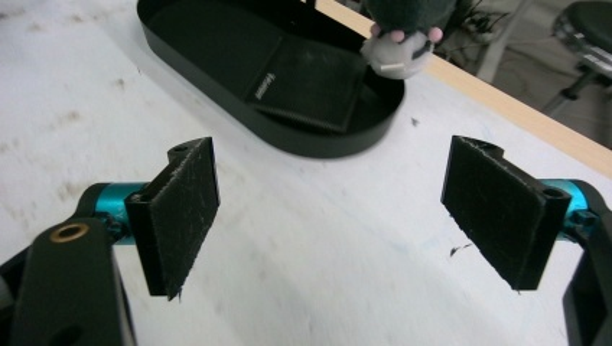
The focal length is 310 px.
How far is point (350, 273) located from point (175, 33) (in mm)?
300

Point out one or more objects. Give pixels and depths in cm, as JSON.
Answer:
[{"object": "tray", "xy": [303, 142], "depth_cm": 24.4}]

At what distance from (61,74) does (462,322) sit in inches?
15.06

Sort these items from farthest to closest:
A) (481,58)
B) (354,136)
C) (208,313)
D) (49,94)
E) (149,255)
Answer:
(481,58) > (49,94) > (354,136) > (208,313) > (149,255)

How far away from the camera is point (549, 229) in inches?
2.83

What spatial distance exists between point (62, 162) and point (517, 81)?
5.693 feet

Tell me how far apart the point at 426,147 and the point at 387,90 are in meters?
0.065

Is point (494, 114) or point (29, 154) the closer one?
point (29, 154)

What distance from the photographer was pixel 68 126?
0.251 m

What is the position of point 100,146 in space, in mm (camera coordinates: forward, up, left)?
(243, 21, 160)

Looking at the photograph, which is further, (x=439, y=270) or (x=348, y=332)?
(x=439, y=270)

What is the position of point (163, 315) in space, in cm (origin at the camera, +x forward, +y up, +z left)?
(18.1, -8.3, 8.2)

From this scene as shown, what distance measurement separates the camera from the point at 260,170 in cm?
24.6

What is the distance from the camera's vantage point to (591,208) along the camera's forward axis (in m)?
0.077

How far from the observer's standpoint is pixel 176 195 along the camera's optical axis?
80mm

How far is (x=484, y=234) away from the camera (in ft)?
0.297

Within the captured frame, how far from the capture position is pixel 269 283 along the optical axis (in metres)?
0.197

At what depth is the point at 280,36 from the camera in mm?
350
